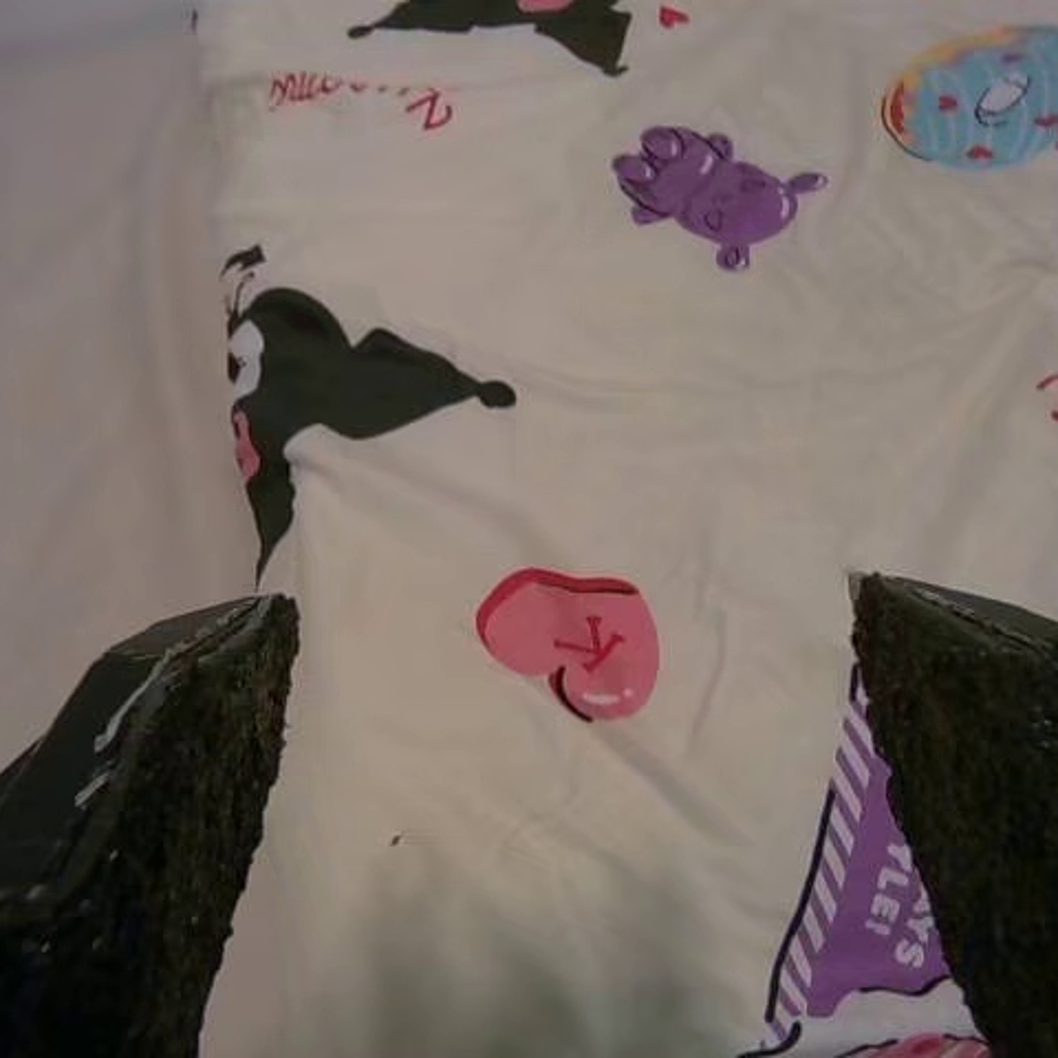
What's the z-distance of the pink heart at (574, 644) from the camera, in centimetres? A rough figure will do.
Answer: Maybe 35 centimetres.
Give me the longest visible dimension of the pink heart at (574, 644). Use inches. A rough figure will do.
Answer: close to 3 inches
